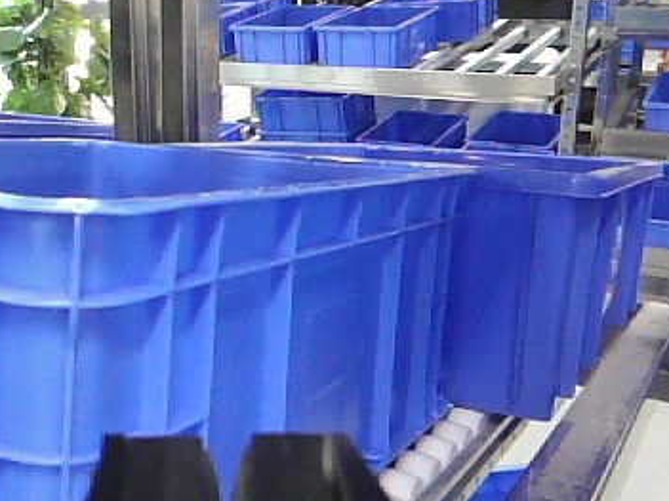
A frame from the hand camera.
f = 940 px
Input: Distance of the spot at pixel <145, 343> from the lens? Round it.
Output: 30 centimetres
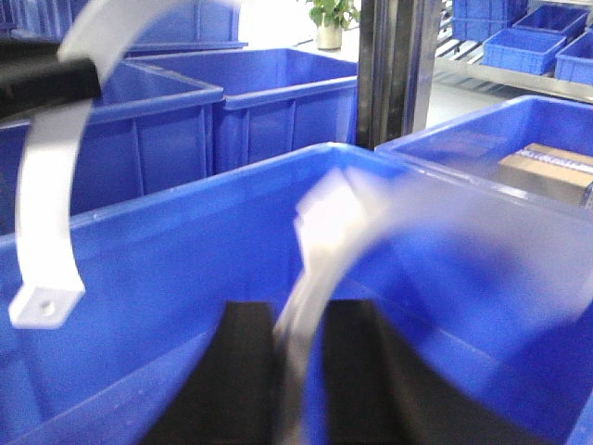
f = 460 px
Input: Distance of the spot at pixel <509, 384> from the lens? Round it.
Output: 41 centimetres
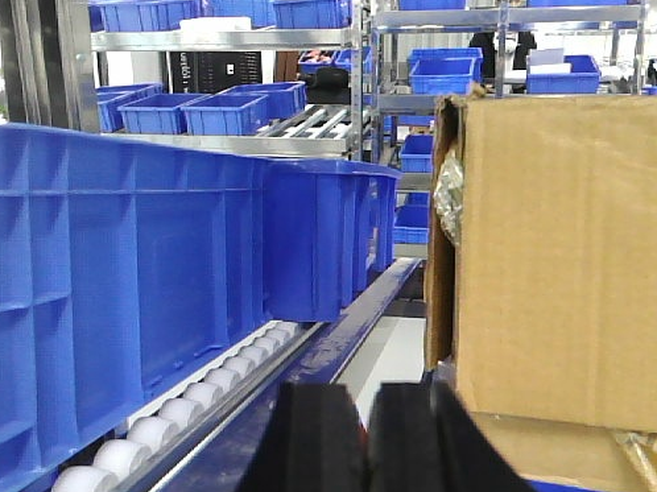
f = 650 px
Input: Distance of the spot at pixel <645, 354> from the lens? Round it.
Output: 30 centimetres
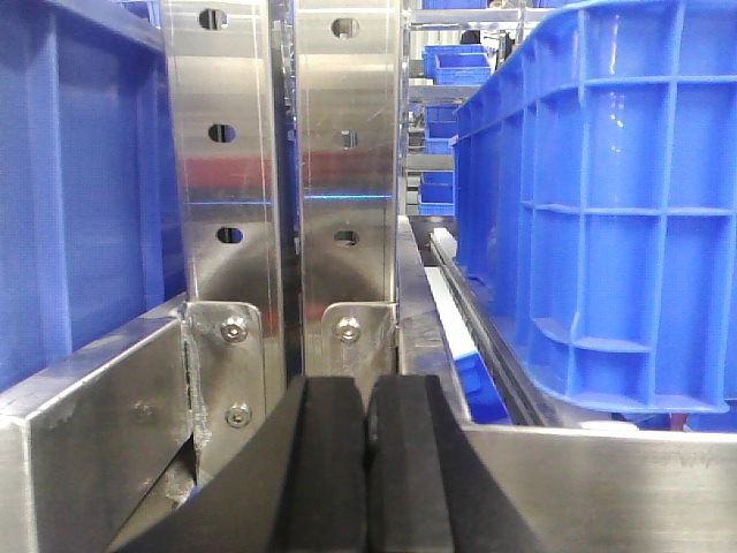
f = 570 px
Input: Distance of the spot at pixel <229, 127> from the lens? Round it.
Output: 27 centimetres
